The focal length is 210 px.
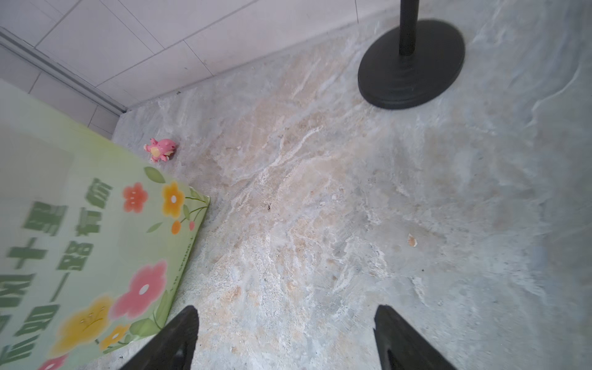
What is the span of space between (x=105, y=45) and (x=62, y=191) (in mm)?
473

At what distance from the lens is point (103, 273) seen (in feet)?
0.72

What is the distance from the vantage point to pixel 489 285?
0.572 feet

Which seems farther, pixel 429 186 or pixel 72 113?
pixel 72 113

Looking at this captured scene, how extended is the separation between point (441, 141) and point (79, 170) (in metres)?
0.35

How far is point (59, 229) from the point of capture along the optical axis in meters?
0.18

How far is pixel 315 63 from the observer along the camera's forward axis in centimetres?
33.8

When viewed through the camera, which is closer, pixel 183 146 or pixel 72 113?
pixel 183 146

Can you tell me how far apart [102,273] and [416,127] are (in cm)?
37.5

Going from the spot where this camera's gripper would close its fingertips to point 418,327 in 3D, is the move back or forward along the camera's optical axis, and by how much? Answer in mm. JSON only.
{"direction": "forward", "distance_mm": 91}

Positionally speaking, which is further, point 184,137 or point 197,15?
point 184,137

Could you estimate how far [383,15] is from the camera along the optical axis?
12.17 inches

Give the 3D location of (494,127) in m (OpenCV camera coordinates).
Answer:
(0.206, -0.063, 0.205)

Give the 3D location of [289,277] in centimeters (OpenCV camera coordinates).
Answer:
(0.3, 9.3, 25.3)

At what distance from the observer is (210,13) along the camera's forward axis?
1.151 ft

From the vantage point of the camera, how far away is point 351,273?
0.732ft

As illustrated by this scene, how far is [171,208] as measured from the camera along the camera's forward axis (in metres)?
0.28

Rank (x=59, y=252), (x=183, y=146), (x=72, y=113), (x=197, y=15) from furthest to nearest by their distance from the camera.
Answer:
1. (x=72, y=113)
2. (x=183, y=146)
3. (x=197, y=15)
4. (x=59, y=252)

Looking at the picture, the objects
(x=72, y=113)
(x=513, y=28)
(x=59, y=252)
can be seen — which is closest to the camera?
(x=59, y=252)

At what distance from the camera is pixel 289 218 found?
276mm

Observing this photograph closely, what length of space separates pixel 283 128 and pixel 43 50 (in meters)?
0.66

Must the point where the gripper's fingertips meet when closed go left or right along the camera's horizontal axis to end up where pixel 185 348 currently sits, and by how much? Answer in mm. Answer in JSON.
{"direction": "left", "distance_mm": 40}

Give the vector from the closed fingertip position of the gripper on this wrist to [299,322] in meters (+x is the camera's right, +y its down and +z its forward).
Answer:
(0.013, 0.083, 0.138)

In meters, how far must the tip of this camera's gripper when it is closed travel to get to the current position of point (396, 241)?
0.16

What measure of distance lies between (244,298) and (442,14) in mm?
427

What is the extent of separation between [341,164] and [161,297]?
0.31 meters

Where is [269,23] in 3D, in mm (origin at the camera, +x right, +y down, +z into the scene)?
(-29, -272, 353)
